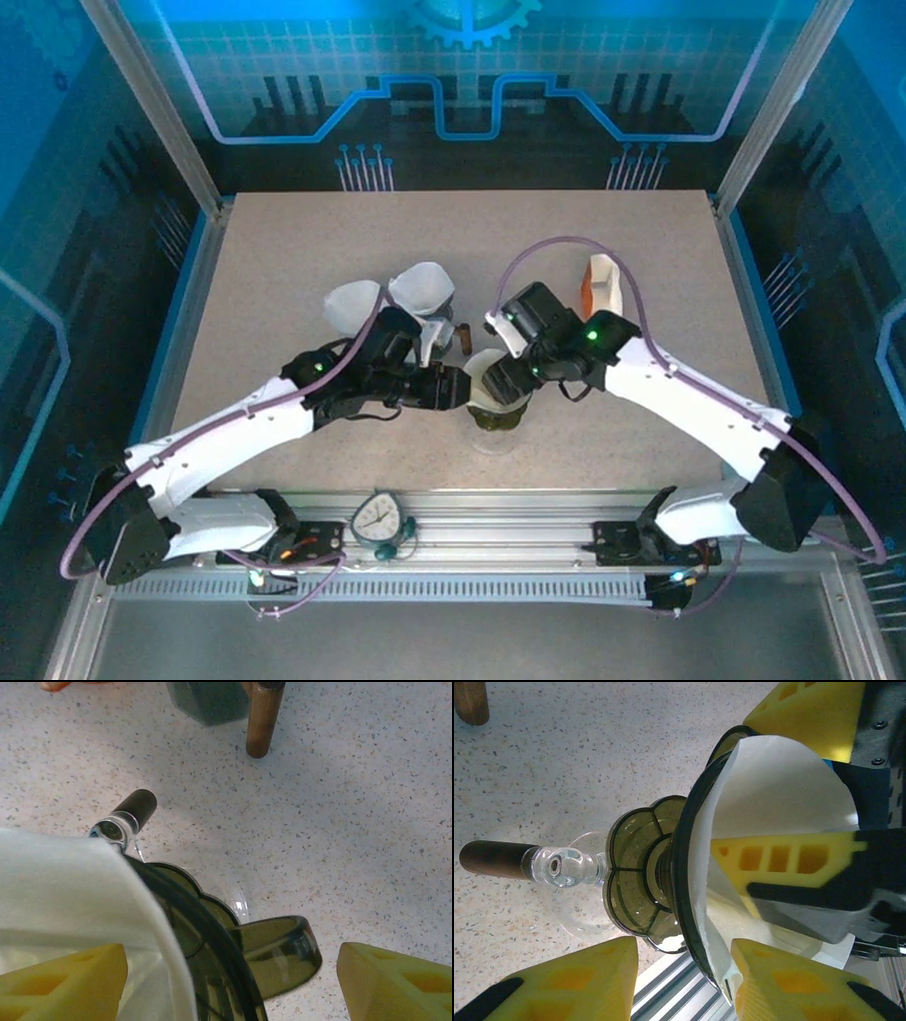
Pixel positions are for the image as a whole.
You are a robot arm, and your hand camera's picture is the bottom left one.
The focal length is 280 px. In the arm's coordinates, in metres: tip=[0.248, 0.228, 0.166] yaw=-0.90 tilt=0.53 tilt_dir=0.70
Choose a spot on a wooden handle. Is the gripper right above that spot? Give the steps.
Wooden handle: at (260, 725)
Spot straight below the gripper: (233, 904)
Gap right in the picture ~ 0.020 m
Gap up in the picture ~ 0.130 m
Picture right, in the arm's axes = (cos(yaw), sin(yaw)) = (cos(-0.90), sin(-0.90)) = (0.622, -0.783)
Picture up, in the arm's axes = (-sin(yaw), cos(yaw)) = (0.783, 0.622)
Move = gap right * picture right + gap up * picture up = 0.020 * (0.622, -0.783) + 0.130 * (0.783, 0.622) = (0.114, 0.065) m
New position = tip + move = (0.248, 0.228) + (0.114, 0.065) = (0.362, 0.293) m
Distance to move = sqrt(0.114**2 + 0.065**2) = 0.131 m
Lined up (within 0.02 m)? 0.131 >= 0.02, so no
